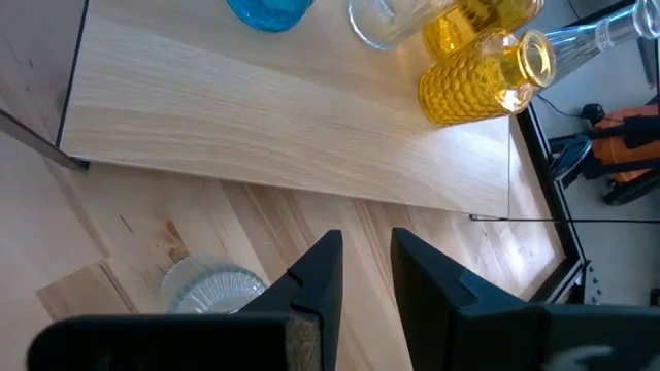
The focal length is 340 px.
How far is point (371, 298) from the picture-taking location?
334mm

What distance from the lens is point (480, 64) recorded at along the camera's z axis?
0.264 meters

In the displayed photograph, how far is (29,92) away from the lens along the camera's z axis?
0.217m

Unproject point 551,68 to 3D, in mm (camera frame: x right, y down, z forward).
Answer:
(165, -91, 257)

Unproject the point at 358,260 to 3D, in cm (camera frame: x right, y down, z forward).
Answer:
(2.1, 7.2, 33.0)

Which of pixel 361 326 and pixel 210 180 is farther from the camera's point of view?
pixel 361 326

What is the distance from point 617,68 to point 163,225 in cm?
342.7

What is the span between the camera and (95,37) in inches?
7.81

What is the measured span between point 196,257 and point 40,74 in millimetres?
160

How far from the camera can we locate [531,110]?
1.540 ft

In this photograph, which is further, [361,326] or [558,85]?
[558,85]

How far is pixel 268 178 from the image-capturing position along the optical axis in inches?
9.62

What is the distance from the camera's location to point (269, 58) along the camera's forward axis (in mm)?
252

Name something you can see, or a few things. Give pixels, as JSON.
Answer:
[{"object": "clear vase", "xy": [211, 291]}]

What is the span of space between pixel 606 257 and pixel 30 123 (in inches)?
118.14

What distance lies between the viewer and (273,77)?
0.253 meters

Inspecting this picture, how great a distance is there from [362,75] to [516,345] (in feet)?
0.907

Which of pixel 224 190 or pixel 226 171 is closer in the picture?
pixel 226 171
